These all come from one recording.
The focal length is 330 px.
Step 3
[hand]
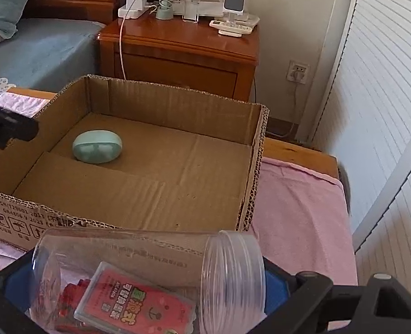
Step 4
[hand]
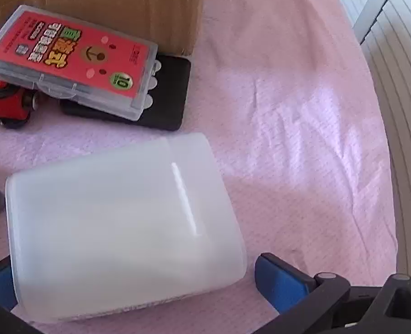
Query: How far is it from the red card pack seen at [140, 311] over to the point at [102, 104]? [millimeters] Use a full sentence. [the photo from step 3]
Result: As the crow flies, the red card pack seen at [140, 311] to the point at [102, 104] is 403 mm.
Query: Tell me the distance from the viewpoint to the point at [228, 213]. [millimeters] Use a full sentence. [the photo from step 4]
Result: The camera is separated from the point at [228, 213] by 122 mm.
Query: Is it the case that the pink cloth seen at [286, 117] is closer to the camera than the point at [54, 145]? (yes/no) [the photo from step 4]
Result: No
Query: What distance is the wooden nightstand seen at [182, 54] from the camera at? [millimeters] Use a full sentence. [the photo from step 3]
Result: The picture puts the wooden nightstand seen at [182, 54] at a depth of 938 mm.
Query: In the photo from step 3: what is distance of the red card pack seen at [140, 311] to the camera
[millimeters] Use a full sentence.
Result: The depth at the red card pack seen at [140, 311] is 99 mm.
